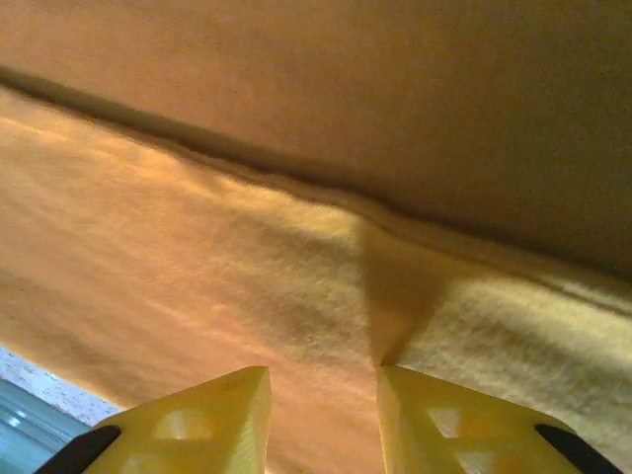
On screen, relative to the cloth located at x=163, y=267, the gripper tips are lower.
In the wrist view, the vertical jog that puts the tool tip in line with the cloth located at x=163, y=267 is 2.0 centimeters up.
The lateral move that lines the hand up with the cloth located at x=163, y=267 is 4.3 centimeters left.
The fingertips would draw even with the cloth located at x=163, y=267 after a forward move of 2.2 centimeters.
